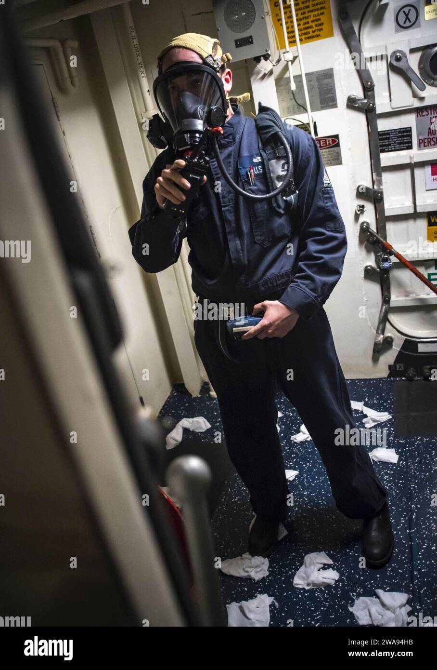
Estimate the distance between the camera and the black breathing hose seen at <251, 194>. Spell it out.
=> Two hundred seven centimetres
For this image, determine the depth of the black leather boot seen at <378, 539>. Spell it out.
=> Two hundred thirty-three centimetres
Find which of pixel <145, 499> and the crumpled paper on floor seen at <382, 609> lies farther from the camera.
=> The crumpled paper on floor seen at <382, 609>
The black trousers seen at <311, 401> — depth? Spell it out.
=> Two hundred twenty-five centimetres
Please report the distance between the lens and pixel <254, 400>. Spell it out.
=> Two hundred thirty-three centimetres
